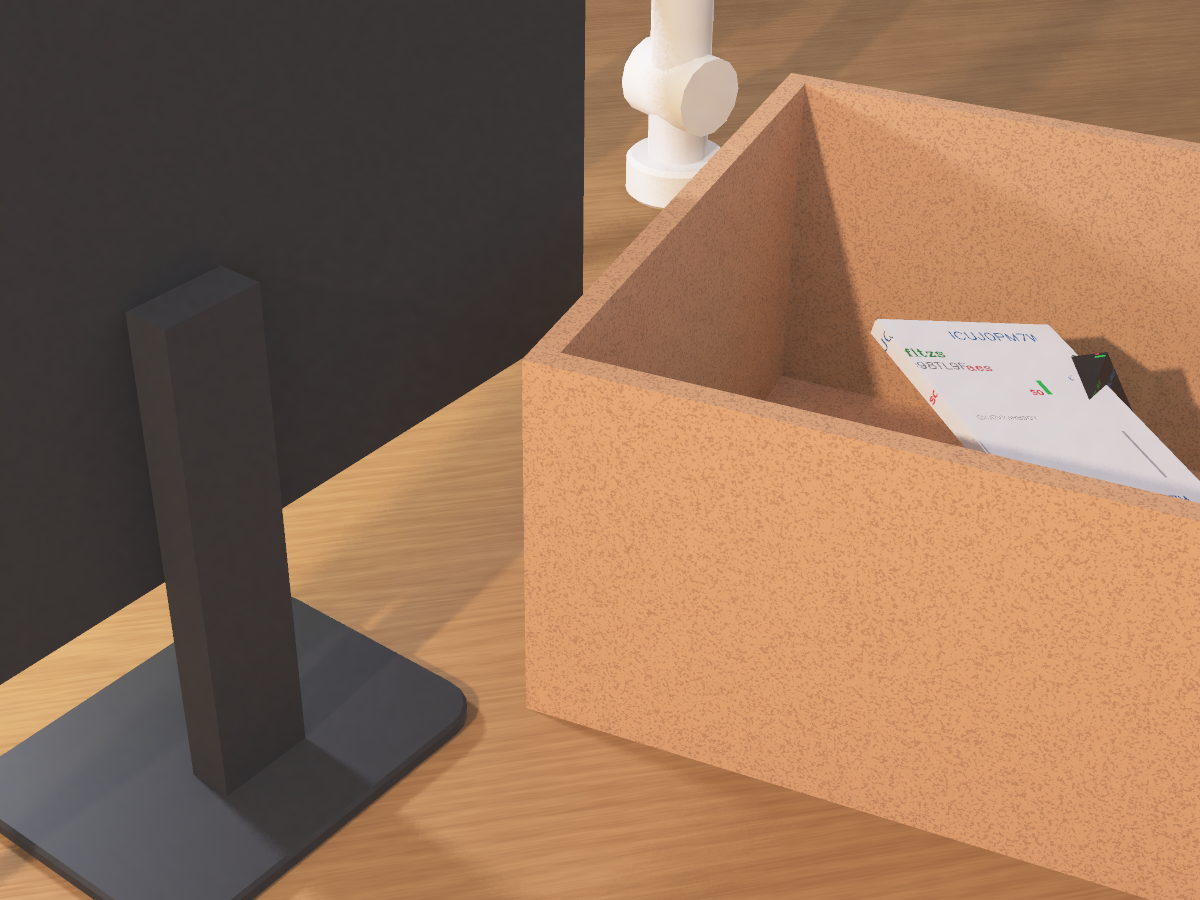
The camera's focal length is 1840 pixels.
**Question:** Who's closer to the camera, pixel (353, 685) or pixel (43, 308)?
**Answer:** pixel (43, 308)

**Question:** So how far away from us is pixel (210, 776) in this picture?
**Answer:** 930 mm

**Question:** Verify: the book at (1030, 402) has smaller depth from the camera than pixel (1091, 753). Answer yes or no.
**Answer:** no

**Question:** Distance of pixel (136, 503) from the lens?
**Answer:** 841 mm

**Question:** What's the 3D distance the book at (1030, 402) to pixel (136, 503)?
**Answer:** 478 mm

**Question:** Give me the direct distance from pixel (1091, 753) to pixel (43, 308).
**Answer:** 511 mm

